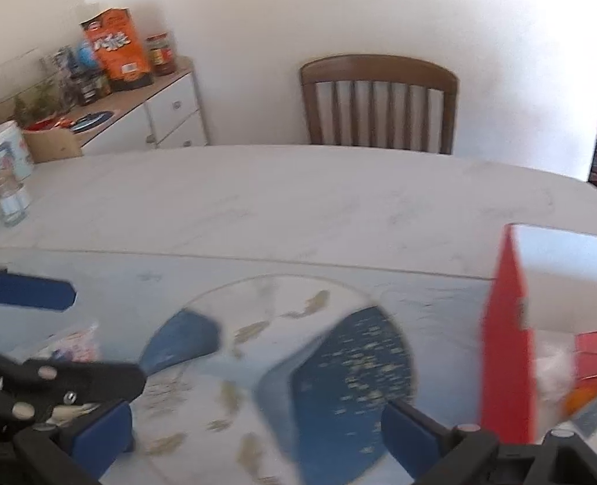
farther from viewpoint the spot at (79, 78) vs the spot at (14, 324) = spot at (79, 78)
measured depth of the spot at (421, 443) (centimetres) = 10.2
the spot at (421, 443) → the spot at (196, 319) length (centimetres) = 33.7
depth at the spot at (196, 319) (centimetres) = 41.1
depth to the spot at (108, 358) (centimetres) = 37.6
measured depth of the spot at (82, 130) (centimetres) = 90.2
